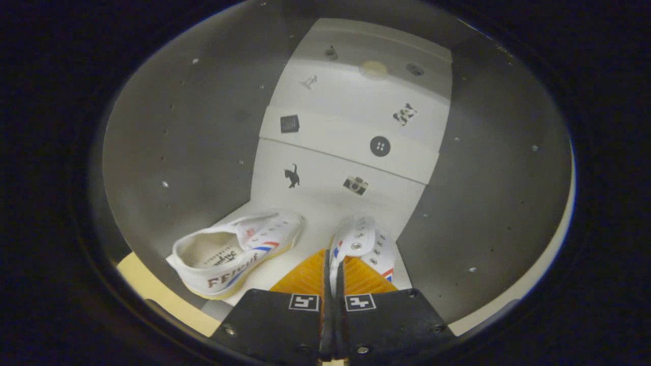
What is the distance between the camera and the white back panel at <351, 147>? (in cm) 24.6 centimetres
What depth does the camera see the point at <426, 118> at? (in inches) 8.5 inches
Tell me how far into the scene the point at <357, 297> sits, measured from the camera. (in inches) 2.5 inches
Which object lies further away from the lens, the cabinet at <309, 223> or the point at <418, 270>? The cabinet at <309, 223>
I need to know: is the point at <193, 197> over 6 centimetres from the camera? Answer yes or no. Yes
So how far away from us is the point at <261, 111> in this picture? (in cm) 23.0 centimetres
